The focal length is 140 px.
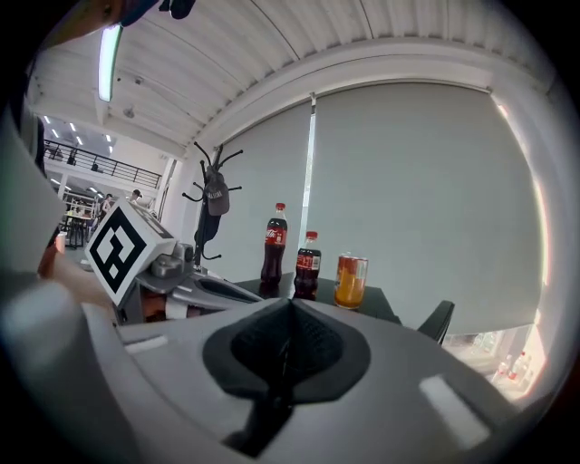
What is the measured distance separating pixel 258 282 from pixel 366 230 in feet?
1.988

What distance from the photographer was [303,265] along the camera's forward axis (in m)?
0.324

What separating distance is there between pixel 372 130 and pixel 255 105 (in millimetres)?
1374

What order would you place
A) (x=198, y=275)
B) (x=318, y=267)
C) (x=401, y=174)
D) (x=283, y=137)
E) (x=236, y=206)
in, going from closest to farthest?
1. (x=198, y=275)
2. (x=318, y=267)
3. (x=401, y=174)
4. (x=283, y=137)
5. (x=236, y=206)

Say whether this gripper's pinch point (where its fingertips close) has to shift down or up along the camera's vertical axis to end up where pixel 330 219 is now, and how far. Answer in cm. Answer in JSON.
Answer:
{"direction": "up", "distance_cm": 11.5}

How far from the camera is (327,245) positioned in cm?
79.0

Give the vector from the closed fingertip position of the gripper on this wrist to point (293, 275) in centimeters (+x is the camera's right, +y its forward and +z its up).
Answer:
(1.6, 44.4, -13.3)

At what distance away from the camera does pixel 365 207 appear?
0.704 metres

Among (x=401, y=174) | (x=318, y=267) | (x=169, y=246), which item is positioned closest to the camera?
(x=169, y=246)

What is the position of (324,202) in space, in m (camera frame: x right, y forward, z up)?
(0.213, 0.840, 0.174)

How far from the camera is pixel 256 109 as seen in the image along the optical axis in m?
1.299

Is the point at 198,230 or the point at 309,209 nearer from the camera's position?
the point at 198,230

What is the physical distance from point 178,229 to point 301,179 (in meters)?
2.119

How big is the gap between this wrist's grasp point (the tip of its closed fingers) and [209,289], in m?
0.094

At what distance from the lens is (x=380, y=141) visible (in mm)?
690

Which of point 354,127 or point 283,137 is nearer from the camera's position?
point 354,127

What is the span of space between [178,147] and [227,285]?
3620 mm

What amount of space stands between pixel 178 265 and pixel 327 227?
77.0 cm

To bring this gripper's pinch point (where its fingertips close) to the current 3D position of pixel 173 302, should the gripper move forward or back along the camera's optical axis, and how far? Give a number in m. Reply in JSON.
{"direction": "back", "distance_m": 0.019}

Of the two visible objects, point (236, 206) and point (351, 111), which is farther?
point (236, 206)

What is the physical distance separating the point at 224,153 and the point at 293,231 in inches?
68.52

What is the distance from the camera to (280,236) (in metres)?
0.385

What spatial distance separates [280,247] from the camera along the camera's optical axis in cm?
38.6

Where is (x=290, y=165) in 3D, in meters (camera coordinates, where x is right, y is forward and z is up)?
(-0.005, 1.038, 0.520)

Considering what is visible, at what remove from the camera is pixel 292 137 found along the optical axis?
3.552 feet

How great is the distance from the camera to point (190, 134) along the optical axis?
194.8 centimetres

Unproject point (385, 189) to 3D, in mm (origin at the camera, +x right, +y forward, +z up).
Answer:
(523, 655, 223)
